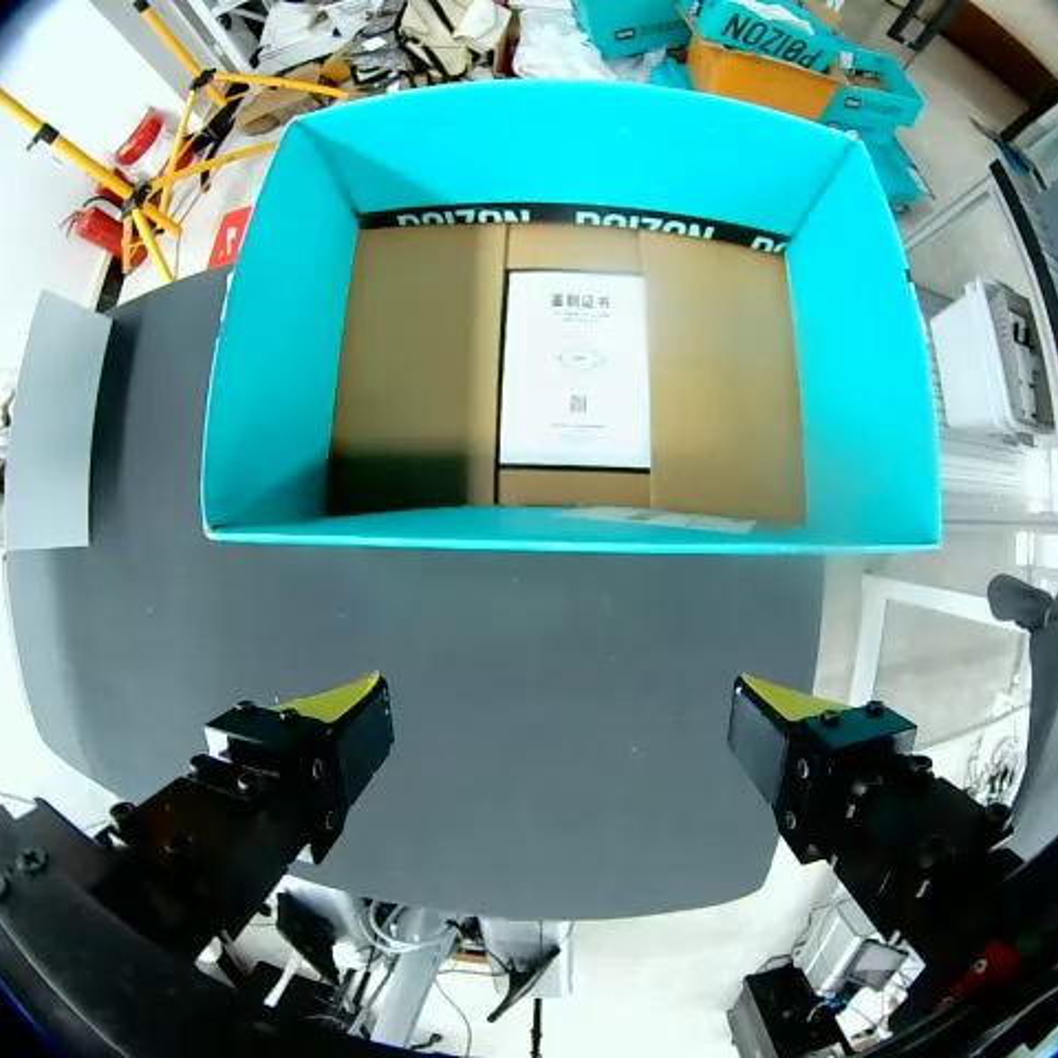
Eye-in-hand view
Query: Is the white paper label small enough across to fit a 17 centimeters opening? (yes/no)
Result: yes
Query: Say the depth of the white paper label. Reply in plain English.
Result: The range from the camera to the white paper label is 34.8 centimeters.
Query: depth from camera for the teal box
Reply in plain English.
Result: The distance from the camera to the teal box is 25.2 centimeters.
